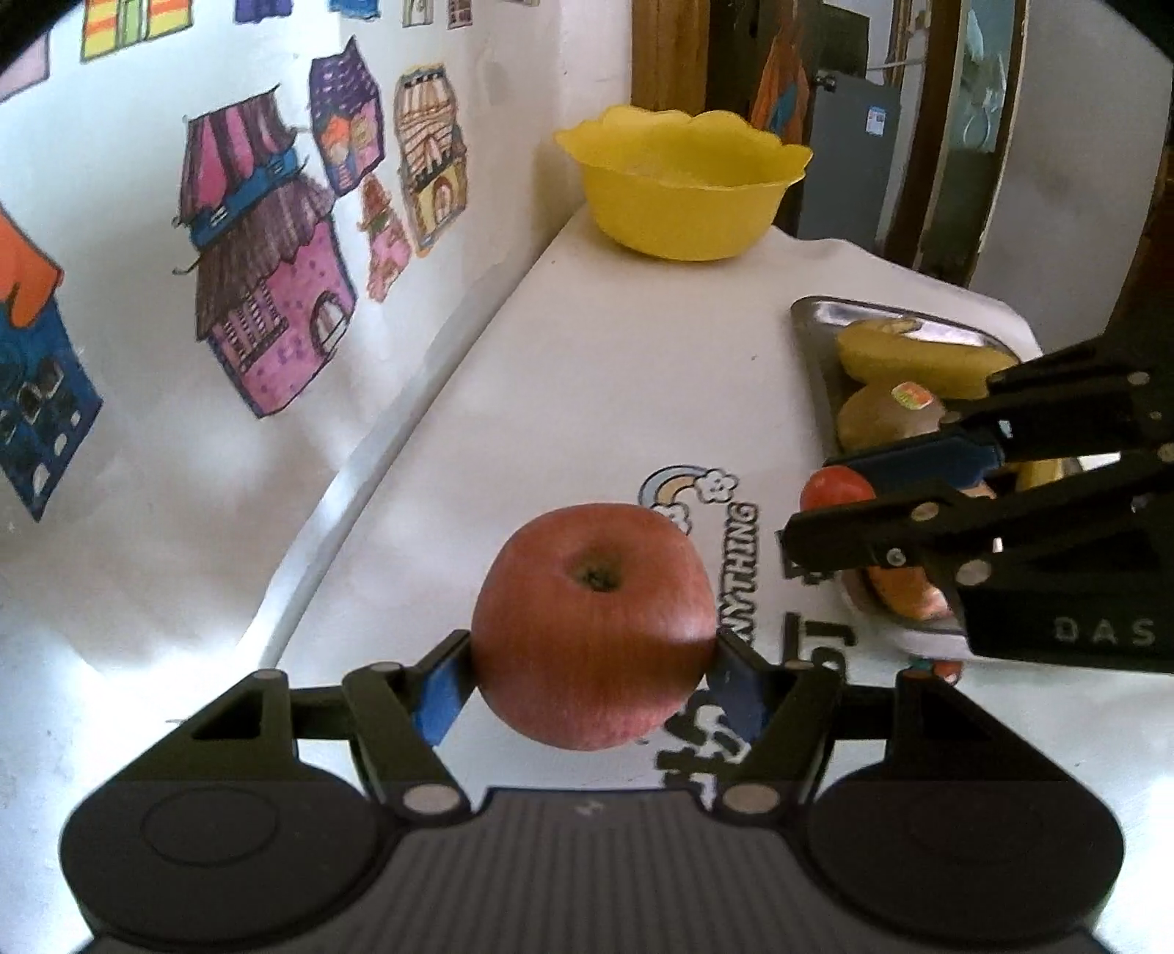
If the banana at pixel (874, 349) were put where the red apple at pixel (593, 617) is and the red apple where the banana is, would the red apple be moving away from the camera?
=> Yes.
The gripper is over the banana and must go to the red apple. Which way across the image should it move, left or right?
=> Left.
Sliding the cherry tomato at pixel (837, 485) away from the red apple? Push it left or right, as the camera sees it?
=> Right.
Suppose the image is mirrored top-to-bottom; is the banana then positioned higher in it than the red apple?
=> No.
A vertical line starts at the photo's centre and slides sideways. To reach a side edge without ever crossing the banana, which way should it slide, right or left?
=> Left.
